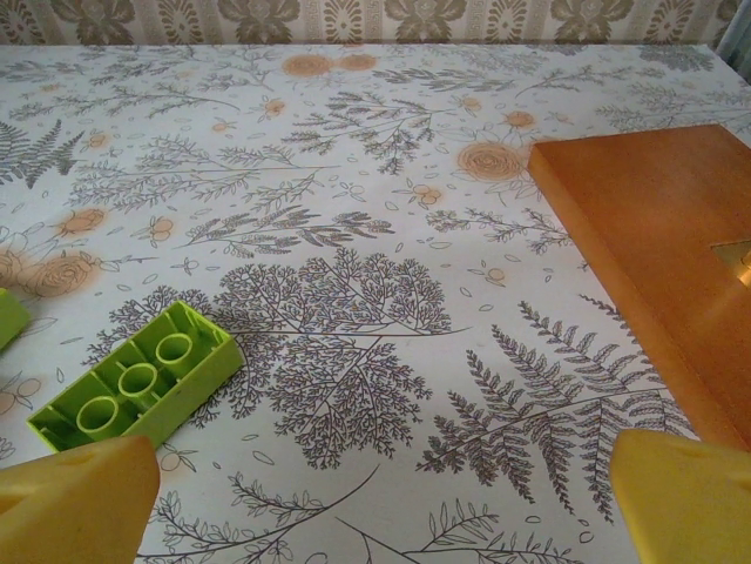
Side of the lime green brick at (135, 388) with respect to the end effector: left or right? Left.
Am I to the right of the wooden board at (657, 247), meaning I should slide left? No.
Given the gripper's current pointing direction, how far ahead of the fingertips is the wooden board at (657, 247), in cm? 13.0 centimetres.
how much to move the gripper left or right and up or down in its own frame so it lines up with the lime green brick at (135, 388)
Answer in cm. Left by 8.9 centimetres / down by 3.3 centimetres.
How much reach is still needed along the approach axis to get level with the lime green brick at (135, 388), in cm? 6.4 centimetres.
